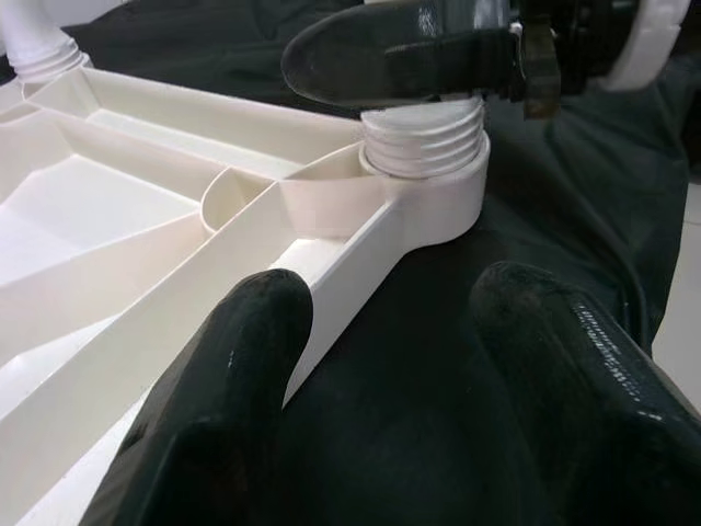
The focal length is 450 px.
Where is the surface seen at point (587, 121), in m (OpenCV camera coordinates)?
(0.128, -0.079, 0.243)

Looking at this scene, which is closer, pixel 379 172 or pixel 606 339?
pixel 606 339

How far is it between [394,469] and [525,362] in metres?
0.08

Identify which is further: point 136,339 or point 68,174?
point 68,174

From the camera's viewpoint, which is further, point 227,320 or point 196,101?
point 196,101

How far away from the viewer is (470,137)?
0.555 ft

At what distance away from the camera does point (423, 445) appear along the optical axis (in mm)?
141

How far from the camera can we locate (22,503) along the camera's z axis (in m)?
0.13

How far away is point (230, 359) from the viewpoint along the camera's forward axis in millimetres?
65

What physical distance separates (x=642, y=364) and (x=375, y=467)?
0.10 m

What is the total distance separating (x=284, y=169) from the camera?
0.25m

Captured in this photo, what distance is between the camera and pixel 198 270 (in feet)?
0.53

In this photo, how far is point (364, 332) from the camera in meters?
0.18

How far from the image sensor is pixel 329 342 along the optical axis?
167mm

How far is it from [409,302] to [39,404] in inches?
5.07

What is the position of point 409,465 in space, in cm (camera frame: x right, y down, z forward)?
(1.7, 6.2, 13.8)

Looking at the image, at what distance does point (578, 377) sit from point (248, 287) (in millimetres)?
58
